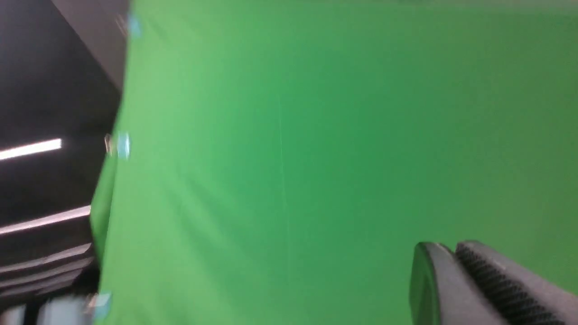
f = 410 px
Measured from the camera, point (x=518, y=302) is 8.6 centimeters away.
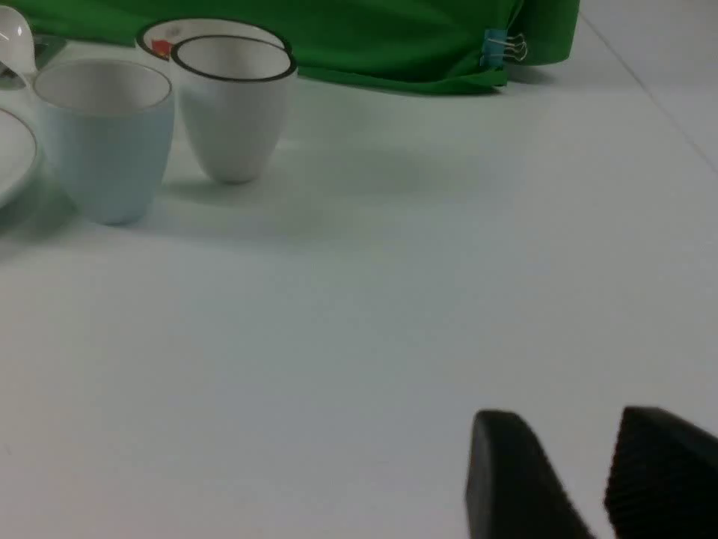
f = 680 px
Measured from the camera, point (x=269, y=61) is 43.6 centimeters away.
